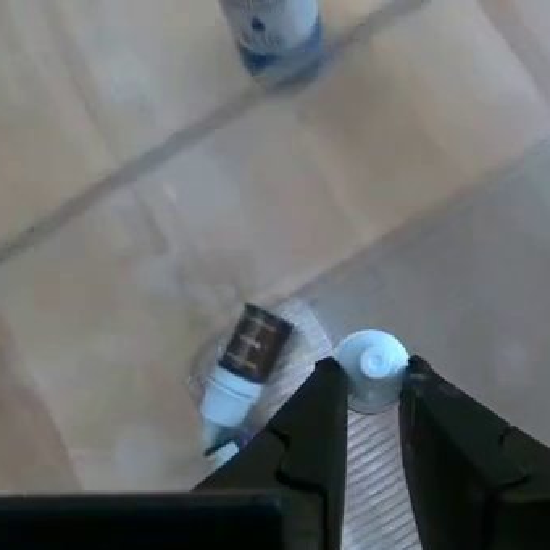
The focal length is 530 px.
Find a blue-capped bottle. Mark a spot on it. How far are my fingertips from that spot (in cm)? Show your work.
Where the fingertips would meet: pixel (374, 382), depth ≈ 10.9 cm
Blue-capped bottle: pixel (276, 25), depth ≈ 17.4 cm
Forward = object depth - fingertip depth = 17.4 - 10.9 = 6.5 cm
Right of the fingertips ≈ -2.6 cm
Down from the fingertips ≈ -10.8 cm
Distance = sqrt(forward^2 + right^2 + down^2) = sqrt(6.5^2 + (-2.6)^2 + (-10.8)^2) = 12.9 cm
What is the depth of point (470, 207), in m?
0.194
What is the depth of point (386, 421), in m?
0.185
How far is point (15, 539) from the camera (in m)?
0.036
